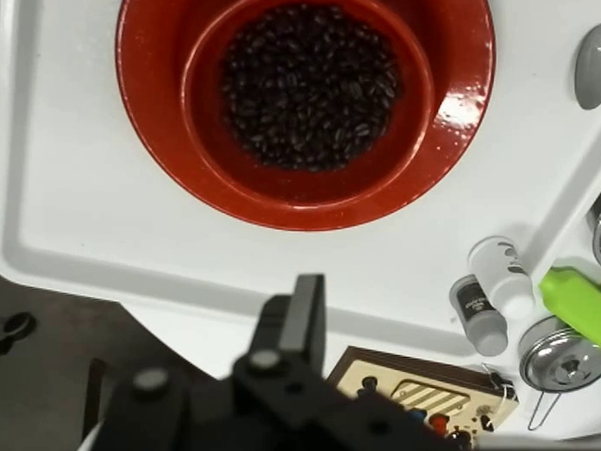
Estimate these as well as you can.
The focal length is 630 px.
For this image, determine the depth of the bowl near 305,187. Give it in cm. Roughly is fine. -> 48
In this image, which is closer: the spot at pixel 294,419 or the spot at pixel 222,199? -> spot at pixel 294,419
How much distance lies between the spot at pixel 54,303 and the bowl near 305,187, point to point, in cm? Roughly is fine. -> 137
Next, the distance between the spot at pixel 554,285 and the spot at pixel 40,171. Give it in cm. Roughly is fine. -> 45
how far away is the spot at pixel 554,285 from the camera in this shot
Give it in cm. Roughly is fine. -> 58
